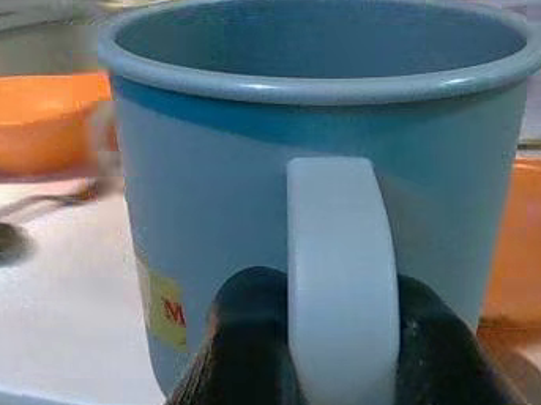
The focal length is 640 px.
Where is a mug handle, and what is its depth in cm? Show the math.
Location: (343, 268)
Endpoints: (289, 325), (397, 322)
Span in the image = sqrt((397 - 289)**2 + (325 - 322)**2) = 108 px
Actual span ~ 1.2 cm
Depth = focal length * actual span / span in the image = 640 * 1.2 / 108 = 7.1 cm
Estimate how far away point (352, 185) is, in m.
0.090
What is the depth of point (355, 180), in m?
0.091
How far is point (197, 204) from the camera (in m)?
0.115
